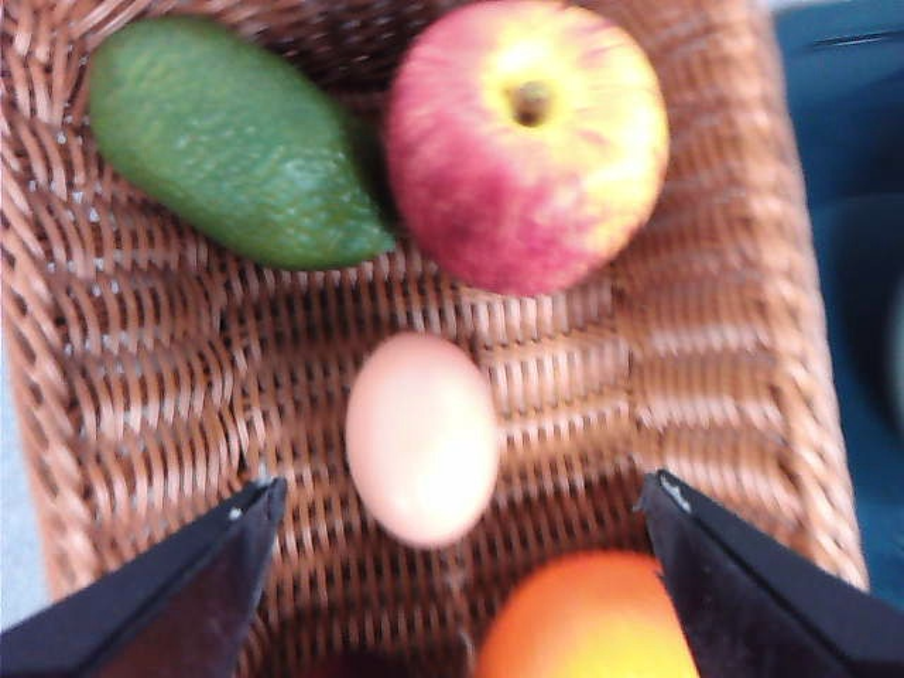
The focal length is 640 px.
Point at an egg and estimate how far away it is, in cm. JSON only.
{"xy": [421, 437], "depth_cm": 17.1}
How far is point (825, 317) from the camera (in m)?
0.226
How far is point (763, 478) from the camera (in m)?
0.174
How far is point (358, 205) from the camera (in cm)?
17.0
